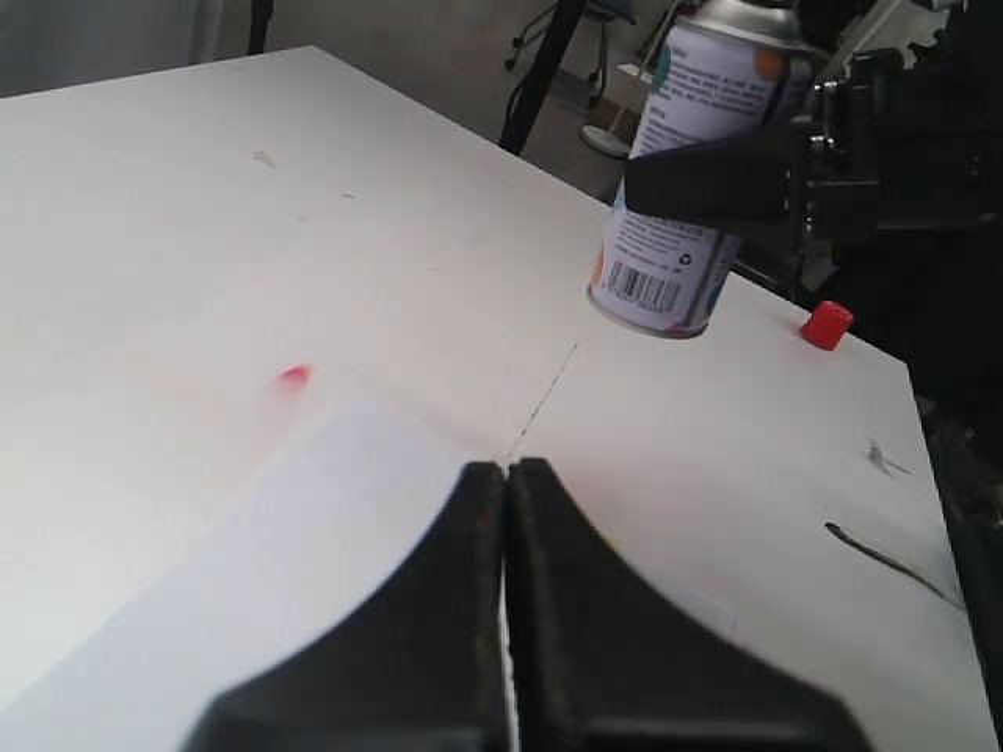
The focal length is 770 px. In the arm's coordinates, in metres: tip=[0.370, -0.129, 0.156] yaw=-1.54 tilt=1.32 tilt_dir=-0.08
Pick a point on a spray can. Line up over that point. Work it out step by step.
Spray can: at (649, 270)
Spot straight below the gripper: below the image
Offset right in the image ≈ 0.069 m
Offset up in the image ≈ 0.165 m
Image right, in the arm's axes = (cos(yaw), sin(yaw)) = (cos(-1.54), sin(-1.54)) = (0.031, -1.000)
Image up, in the arm's axes = (-sin(yaw), cos(yaw)) = (1.000, 0.031)
Move = offset right × image right + offset up × image up = 0.069 × (0.031, -1.000) + 0.165 × (1.000, 0.031) = (0.167, -0.064) m
Goal = tip + move = (0.370, -0.129) + (0.167, -0.064) = (0.537, -0.193) m
Distance to move = √(0.167² + (-0.064)²) = 0.179 m
Lined up before the move (within 0.02 m)? 0.179 ≥ 0.02, so no
